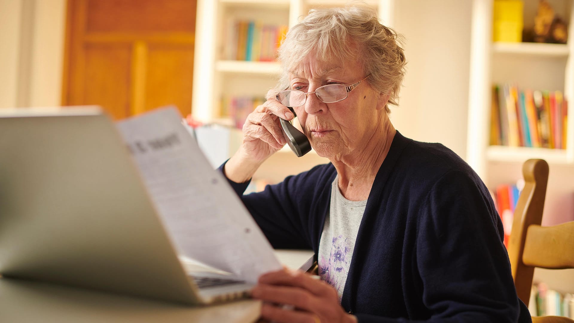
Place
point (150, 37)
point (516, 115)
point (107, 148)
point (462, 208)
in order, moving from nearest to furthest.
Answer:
point (107, 148) → point (462, 208) → point (516, 115) → point (150, 37)

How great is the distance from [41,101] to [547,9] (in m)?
3.20

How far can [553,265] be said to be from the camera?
0.93m

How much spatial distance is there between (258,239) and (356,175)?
63cm

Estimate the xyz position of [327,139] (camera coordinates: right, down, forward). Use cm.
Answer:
(10, -5, 105)

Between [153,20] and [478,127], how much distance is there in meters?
2.30

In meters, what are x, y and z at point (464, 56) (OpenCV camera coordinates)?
(1.07, -0.63, 2.61)

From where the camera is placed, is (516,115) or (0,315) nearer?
(0,315)

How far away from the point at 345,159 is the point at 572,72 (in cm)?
181

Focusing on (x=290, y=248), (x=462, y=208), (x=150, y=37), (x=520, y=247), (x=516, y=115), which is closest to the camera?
(x=462, y=208)

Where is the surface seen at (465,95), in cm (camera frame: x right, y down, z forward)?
(107, -40, 261)

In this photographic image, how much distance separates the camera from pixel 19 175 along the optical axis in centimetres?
49

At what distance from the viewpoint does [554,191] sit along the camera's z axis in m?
2.45

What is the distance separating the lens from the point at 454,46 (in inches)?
103

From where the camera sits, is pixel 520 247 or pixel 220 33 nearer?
pixel 520 247

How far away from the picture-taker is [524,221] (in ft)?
3.27

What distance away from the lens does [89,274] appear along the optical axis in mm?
544

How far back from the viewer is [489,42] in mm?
2273

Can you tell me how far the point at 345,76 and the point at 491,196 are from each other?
0.41 m

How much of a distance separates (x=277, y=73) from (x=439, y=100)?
160cm

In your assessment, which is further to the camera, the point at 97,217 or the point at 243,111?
the point at 243,111

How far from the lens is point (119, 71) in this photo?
3.18m

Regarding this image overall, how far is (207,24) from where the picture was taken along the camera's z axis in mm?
2453
